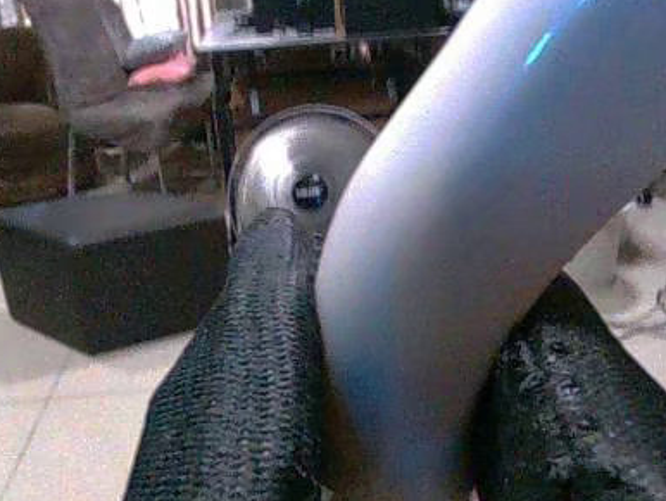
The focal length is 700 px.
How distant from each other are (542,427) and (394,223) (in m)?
0.022

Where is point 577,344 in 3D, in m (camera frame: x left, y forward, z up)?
(-0.024, 0.069, -0.009)

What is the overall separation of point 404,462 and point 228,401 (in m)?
0.024

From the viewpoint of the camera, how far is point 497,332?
0.068 metres

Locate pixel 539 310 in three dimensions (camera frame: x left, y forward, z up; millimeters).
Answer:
(-22, 74, -6)

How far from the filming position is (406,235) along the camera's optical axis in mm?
65

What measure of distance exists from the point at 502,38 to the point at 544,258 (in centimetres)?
2.0

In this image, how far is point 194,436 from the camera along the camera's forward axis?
0.057 metres

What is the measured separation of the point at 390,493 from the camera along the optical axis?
0.252 feet

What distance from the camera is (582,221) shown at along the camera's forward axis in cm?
6.5

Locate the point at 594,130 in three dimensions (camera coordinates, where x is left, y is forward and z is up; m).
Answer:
(-0.023, 0.061, 0.011)

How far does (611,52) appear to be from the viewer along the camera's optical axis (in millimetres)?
59

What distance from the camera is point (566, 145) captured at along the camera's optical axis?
61 mm

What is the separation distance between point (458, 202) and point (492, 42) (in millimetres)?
15

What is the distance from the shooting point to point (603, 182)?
0.063 meters

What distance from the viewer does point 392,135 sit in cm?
6.9

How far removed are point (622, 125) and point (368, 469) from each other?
0.043 meters

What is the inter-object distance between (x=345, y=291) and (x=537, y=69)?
2.7 cm
